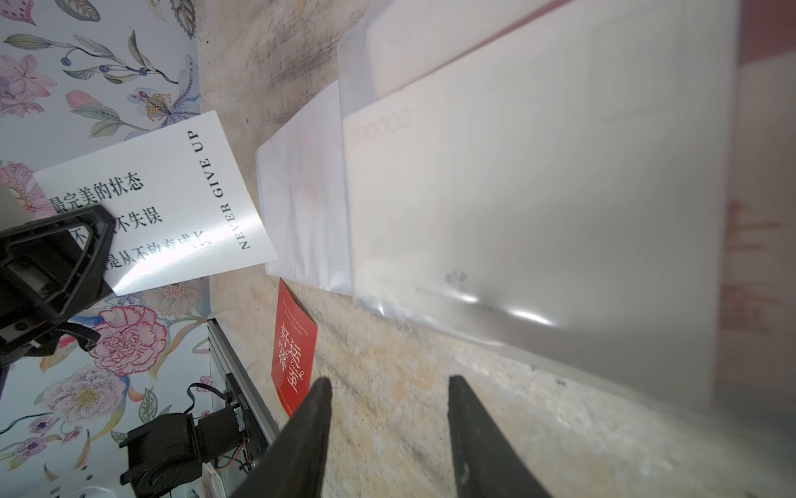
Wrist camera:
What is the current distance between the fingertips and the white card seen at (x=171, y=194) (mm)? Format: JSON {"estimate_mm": 167}
